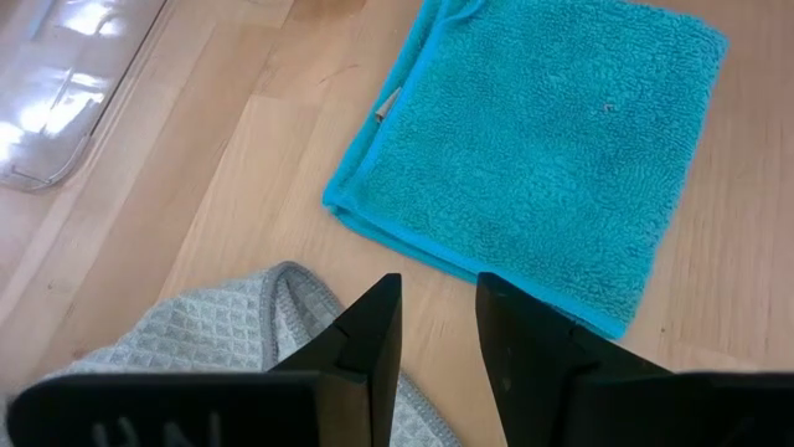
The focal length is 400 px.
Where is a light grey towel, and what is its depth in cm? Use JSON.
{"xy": [232, 327], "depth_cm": 17.4}
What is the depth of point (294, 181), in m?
0.215
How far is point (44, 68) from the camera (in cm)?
26.9
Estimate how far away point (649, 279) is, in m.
0.174
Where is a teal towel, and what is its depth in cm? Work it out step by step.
Position in the image: (511, 179)
Edges: (390, 72), (680, 189)
Size in the image = √((680 - 390)² + (189 - 72)²) = 313 px
True size ≈ 14.9 cm
Depth = focal length · true size / size in the image = 400 · 14.9 / 313 = 19.0 cm
